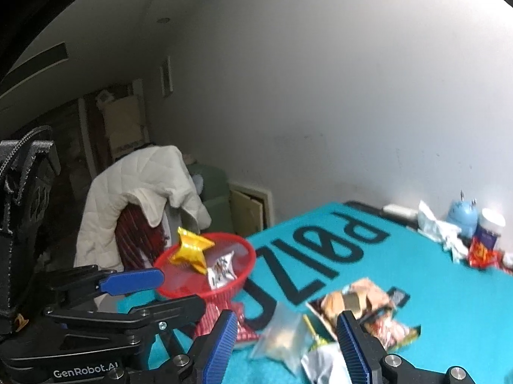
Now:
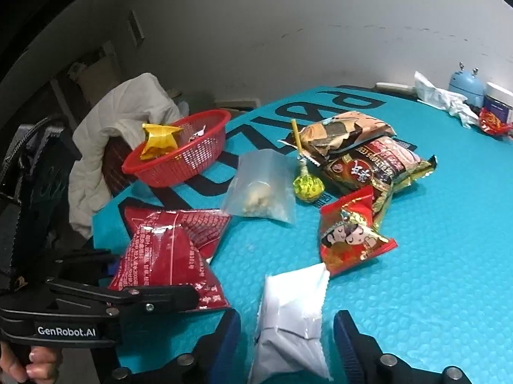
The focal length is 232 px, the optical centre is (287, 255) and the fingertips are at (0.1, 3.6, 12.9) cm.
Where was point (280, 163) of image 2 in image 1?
[302, 330]
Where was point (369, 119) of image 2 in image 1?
[378, 292]
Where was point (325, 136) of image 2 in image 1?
[342, 310]
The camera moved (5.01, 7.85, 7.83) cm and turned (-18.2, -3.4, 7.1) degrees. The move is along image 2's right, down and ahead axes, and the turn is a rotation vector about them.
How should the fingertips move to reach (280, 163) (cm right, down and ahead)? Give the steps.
Match in image 1: (302, 330)
Lens distortion: too large to triangulate
Estimated depth: about 20.8 cm
Right of the camera: about -0.7 cm
Down from the camera: about -8.7 cm
Offset = (right, down, depth) - fingertips = (-0.7, -8.7, 20.8) - (0.1, 3.6, 12.9) = (-0.8, -12.3, 7.9) cm
Between the fingers? no
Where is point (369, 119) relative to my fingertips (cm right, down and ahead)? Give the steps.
Match in image 1: (378, 292)
Lens distortion: too large to triangulate
Estimated depth: about 19.2 cm
Right of the camera: about 8.3 cm
Down from the camera: about -13.6 cm
Offset = (right, down, depth) - fingertips = (8.3, -13.6, 19.2) - (0.1, 3.6, 12.9) = (8.2, -17.2, 6.3) cm
Between the fingers? no
